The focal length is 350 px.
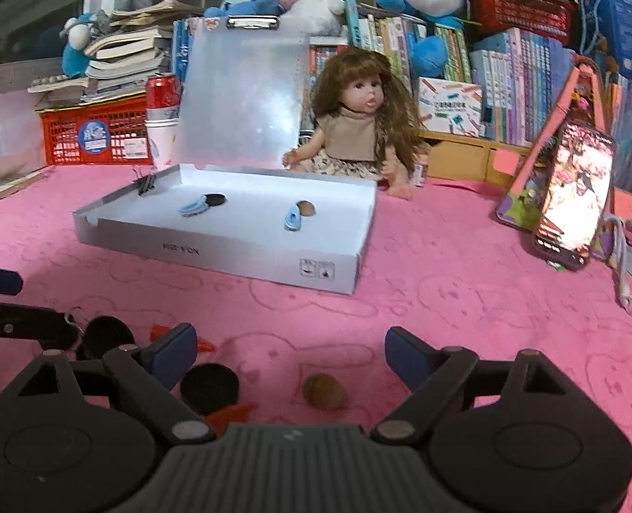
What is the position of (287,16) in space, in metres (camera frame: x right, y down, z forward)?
(-0.048, -0.454, 0.552)

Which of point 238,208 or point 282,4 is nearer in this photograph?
point 238,208

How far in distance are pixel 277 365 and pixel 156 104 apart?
53.5 centimetres

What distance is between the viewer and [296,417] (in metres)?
0.174

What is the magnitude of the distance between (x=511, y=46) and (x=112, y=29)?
0.862 metres

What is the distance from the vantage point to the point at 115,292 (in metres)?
0.257

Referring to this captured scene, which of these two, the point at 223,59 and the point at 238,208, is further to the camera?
the point at 223,59

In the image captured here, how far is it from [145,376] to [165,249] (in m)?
0.246

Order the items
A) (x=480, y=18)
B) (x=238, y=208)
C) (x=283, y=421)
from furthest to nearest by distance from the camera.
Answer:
(x=480, y=18) > (x=238, y=208) > (x=283, y=421)

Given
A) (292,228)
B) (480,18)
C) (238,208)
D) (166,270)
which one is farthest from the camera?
(480,18)

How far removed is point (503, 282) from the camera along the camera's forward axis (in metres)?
0.307

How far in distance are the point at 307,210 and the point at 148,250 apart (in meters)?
0.192

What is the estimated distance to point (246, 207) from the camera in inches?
16.88

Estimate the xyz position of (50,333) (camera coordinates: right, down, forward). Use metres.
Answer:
(-0.162, 0.050, 0.168)

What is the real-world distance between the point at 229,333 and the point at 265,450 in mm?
187

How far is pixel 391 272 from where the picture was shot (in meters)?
0.317

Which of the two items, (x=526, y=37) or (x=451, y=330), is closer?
(x=451, y=330)

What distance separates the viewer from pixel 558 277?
0.317 metres

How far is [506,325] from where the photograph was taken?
0.812 ft

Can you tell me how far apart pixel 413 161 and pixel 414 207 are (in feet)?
0.333

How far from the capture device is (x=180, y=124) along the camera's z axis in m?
0.570

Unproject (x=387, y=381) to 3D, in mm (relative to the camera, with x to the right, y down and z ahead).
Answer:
(44, 75, 201)

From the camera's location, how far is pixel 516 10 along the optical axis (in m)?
0.472
